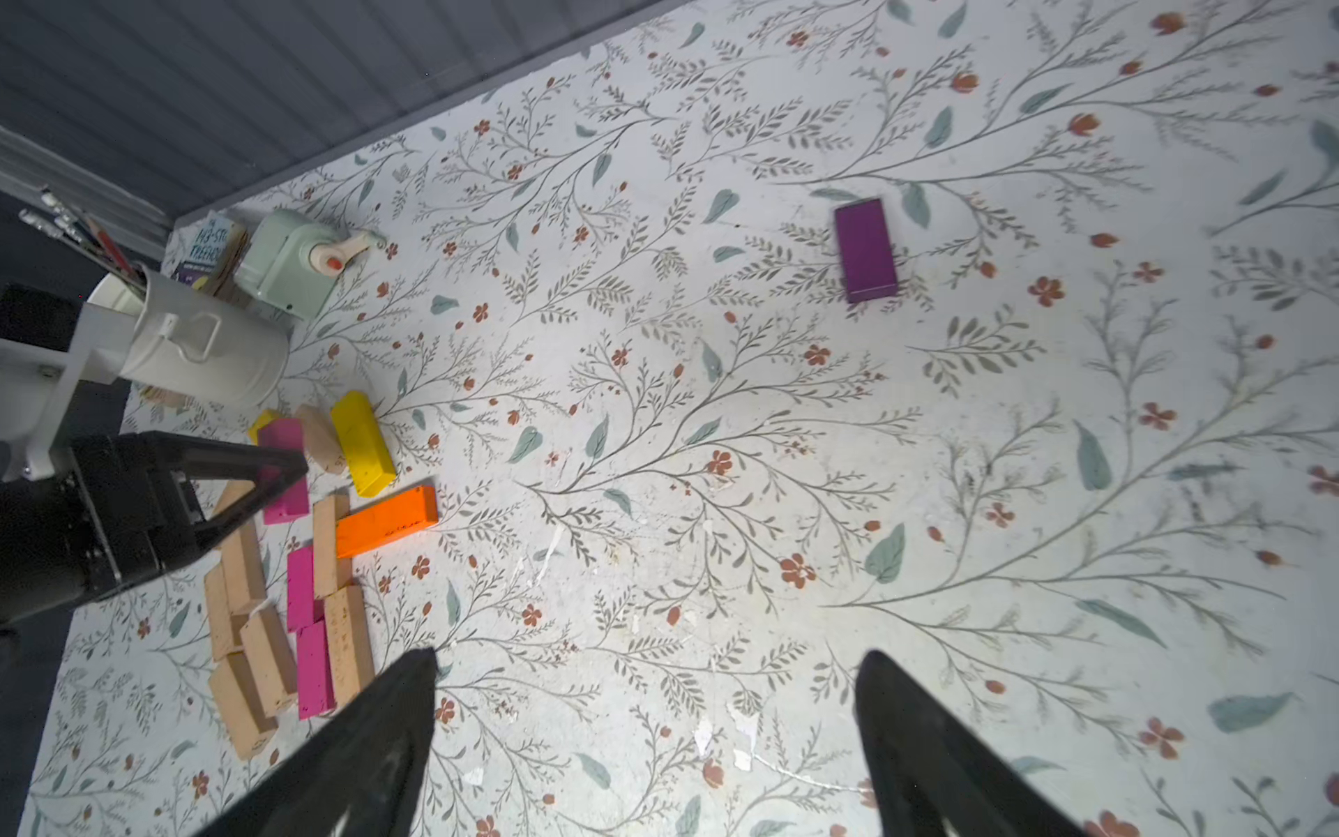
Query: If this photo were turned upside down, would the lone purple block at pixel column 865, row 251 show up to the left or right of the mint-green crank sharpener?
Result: left
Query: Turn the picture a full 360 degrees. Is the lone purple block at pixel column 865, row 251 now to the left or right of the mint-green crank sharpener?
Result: right
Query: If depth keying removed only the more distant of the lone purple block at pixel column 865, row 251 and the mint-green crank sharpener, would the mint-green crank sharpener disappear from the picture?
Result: yes
